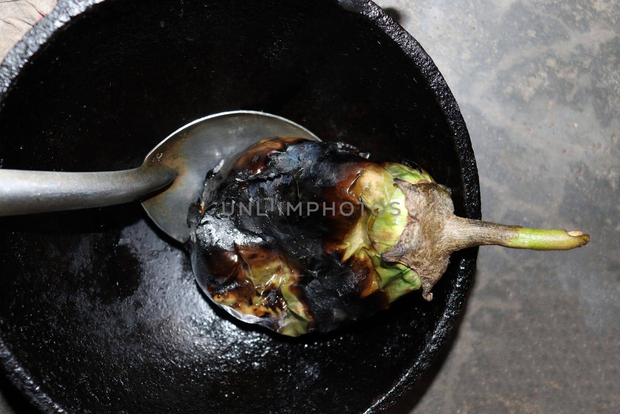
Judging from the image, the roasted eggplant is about 17.6 cm long.
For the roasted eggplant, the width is 8.4 cm.
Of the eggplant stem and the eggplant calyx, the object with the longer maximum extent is the eggplant calyx.
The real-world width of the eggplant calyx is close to 4.5 cm.
